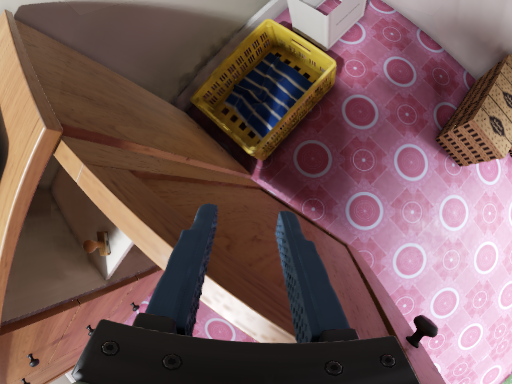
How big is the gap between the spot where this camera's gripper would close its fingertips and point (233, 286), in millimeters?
44

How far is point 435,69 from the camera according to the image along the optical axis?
77.6 centimetres

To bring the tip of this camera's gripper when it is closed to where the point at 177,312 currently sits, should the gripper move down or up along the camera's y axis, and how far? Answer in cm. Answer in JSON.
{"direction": "down", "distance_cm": 2.0}

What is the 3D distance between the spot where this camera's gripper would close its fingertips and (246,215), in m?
0.215

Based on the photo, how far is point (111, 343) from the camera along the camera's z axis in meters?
0.047

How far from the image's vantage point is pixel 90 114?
268mm

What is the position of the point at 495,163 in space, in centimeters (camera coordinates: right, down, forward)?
(94.0, -11.2, 71.6)

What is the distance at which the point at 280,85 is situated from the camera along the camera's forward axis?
0.896 meters

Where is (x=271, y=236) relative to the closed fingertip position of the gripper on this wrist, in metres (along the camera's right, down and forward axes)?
(0.027, 0.043, 0.186)

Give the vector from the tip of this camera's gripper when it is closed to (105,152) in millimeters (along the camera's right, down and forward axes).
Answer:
(-142, -56, 58)

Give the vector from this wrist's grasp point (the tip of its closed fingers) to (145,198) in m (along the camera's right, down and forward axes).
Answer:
(-0.081, -0.013, 0.025)

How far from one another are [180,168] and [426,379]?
1.271 ft

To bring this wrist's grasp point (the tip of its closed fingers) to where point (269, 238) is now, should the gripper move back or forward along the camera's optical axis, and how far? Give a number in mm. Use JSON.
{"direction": "forward", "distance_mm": 170}

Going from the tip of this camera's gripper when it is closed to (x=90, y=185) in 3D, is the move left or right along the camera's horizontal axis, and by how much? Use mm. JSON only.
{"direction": "left", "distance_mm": 119}

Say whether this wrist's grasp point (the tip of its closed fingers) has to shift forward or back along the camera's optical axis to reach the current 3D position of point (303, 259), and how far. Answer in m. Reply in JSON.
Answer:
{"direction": "back", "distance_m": 0.055}

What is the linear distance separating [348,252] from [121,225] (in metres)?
0.620

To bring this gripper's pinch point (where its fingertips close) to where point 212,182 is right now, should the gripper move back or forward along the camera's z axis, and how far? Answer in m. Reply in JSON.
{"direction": "forward", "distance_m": 0.266}

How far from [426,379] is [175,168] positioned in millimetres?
377

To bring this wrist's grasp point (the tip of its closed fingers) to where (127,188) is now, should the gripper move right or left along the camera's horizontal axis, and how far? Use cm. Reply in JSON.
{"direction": "left", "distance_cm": 9.4}

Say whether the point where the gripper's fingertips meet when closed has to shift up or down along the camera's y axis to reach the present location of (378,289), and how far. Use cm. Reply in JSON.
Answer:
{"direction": "down", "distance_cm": 14.8}
